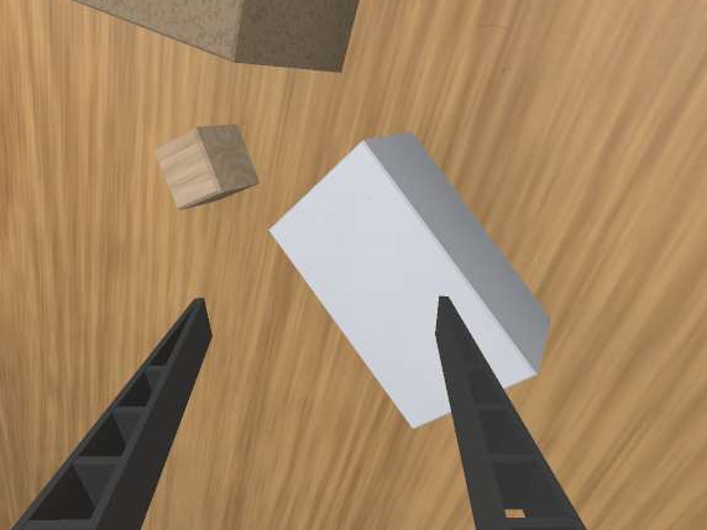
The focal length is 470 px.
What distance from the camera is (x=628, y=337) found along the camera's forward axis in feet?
0.570

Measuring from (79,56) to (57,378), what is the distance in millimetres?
250

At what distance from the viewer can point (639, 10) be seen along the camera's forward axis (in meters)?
0.144

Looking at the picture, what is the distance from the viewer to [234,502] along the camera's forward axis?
31.7cm

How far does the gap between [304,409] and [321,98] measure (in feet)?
0.532

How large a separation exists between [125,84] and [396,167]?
175 millimetres

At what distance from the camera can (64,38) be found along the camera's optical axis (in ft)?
0.852

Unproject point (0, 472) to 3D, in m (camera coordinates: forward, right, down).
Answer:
(0.488, -0.361, 0.212)

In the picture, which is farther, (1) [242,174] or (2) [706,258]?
(1) [242,174]

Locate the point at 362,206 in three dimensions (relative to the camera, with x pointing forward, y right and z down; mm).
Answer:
(156, 3, -19)

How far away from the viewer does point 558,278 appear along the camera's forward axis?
0.179 m

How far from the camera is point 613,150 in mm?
158

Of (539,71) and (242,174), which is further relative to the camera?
(242,174)

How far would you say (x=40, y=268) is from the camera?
0.340m

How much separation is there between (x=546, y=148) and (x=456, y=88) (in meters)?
0.039

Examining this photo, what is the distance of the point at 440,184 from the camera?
6.97 inches
